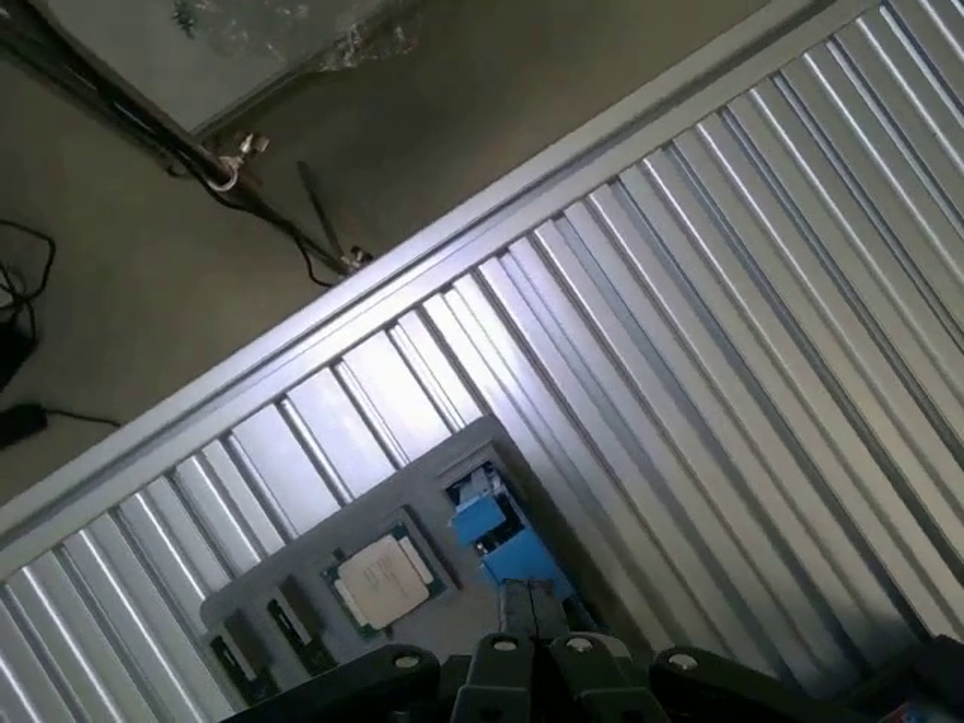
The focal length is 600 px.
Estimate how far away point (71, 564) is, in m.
0.350
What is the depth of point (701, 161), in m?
0.359
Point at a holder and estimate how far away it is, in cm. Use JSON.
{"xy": [428, 470], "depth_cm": 34.3}
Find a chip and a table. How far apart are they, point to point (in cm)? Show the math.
Chip: pixel (383, 580), depth ~ 32.5 cm
Table: pixel (725, 300), depth ~ 35.3 cm
Difference across the image ~ 25.4 cm
Depth difference = 35.3 - 32.5 = 2.8 cm
Distance = sqrt(difference across the image**2 + depth difference**2) = sqrt(25.4**2 + 2.8**2) = 25.6 cm
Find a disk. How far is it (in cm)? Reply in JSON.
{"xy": [487, 518], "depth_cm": 18.6}
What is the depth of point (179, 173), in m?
1.214
